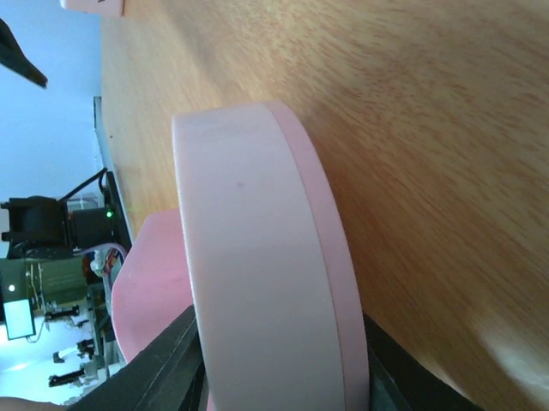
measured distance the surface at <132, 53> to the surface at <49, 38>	14.1 in
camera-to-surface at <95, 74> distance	26.1 in
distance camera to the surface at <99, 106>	27.3 in
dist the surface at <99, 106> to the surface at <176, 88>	21.5 in
